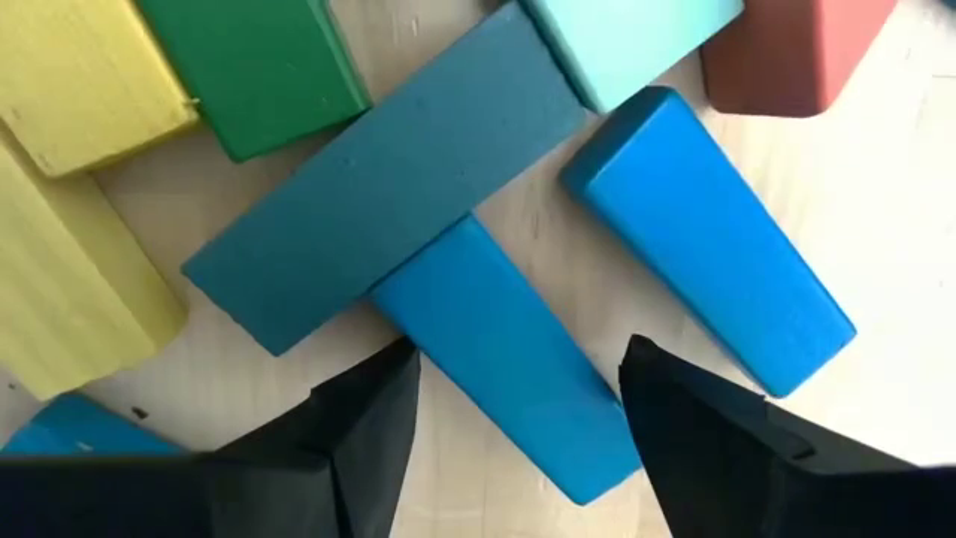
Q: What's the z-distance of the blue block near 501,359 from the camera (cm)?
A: The blue block near 501,359 is at a depth of 9.8cm.
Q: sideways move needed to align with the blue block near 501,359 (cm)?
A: For the fingers to line up with the blue block near 501,359, the hand should shift 0.6cm left.
